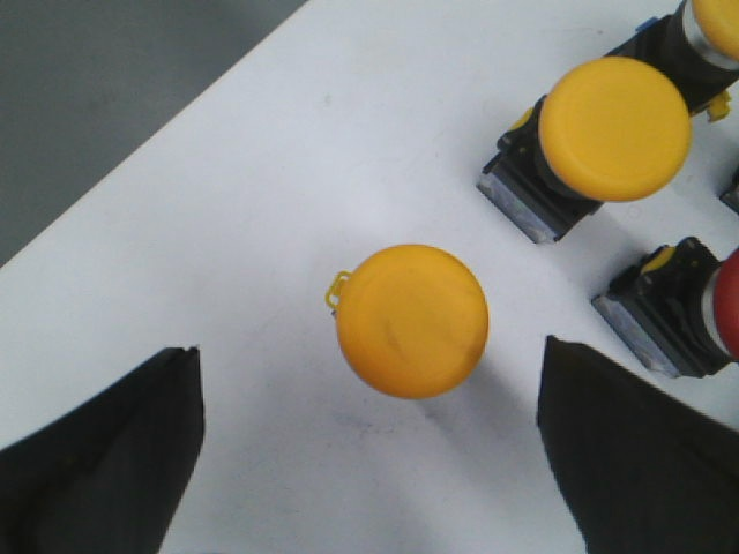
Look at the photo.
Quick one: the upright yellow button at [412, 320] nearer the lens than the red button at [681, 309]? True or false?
True
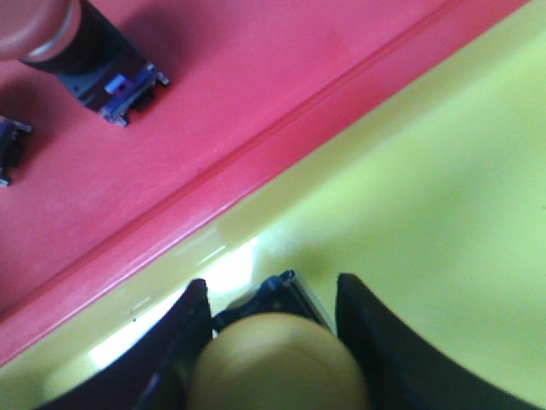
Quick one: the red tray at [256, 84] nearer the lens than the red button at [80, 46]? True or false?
False
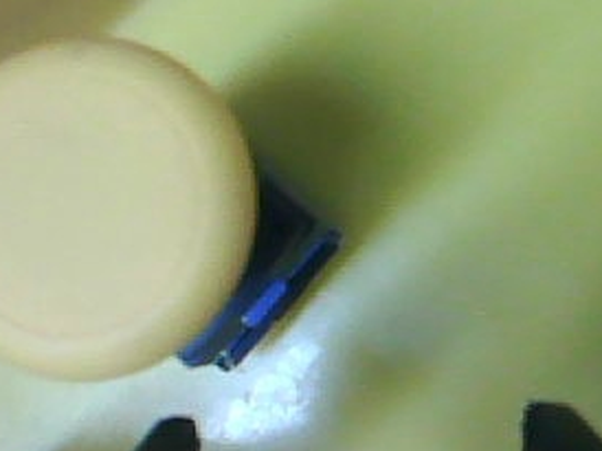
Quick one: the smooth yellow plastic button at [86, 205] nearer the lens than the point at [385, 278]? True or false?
True
